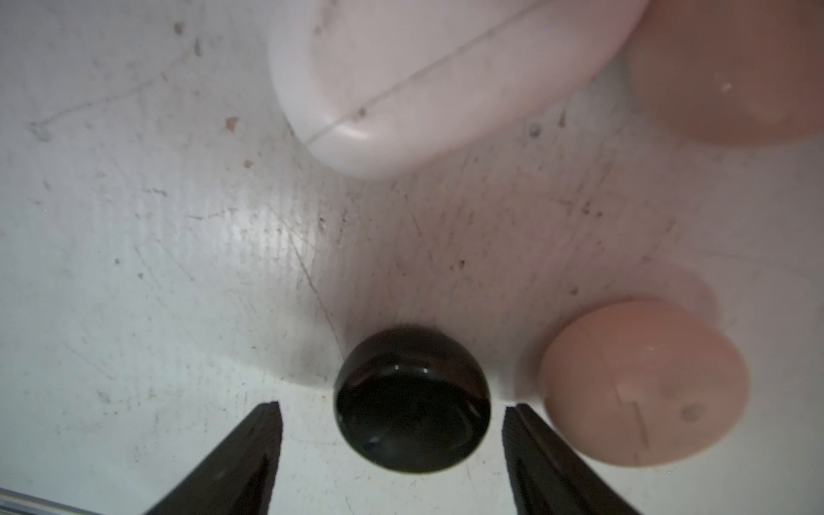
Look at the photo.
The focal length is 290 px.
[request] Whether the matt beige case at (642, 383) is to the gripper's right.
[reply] Yes
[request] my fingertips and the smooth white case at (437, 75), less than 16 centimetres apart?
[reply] Yes
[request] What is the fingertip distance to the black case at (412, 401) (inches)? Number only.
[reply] 0.7
